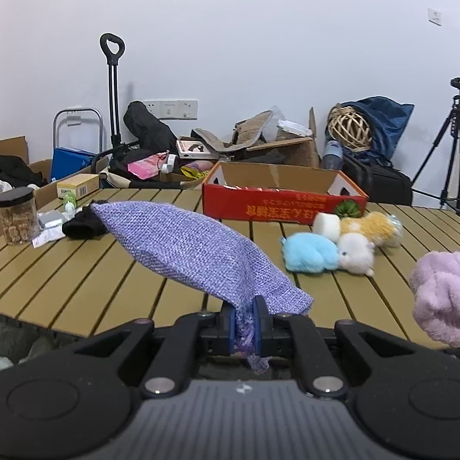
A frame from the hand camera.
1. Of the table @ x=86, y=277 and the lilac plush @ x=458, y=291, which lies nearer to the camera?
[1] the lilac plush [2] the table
[1]
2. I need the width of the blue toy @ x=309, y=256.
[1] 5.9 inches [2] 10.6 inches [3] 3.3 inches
[3]
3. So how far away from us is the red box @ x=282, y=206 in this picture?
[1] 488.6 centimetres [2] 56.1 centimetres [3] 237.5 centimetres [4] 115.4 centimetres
[2]
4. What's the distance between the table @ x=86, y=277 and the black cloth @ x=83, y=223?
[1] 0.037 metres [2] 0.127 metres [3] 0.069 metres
[2]
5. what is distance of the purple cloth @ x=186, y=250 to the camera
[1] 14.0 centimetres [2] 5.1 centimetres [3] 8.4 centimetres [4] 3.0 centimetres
[1]
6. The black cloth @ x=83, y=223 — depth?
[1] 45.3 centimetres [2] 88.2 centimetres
[1]
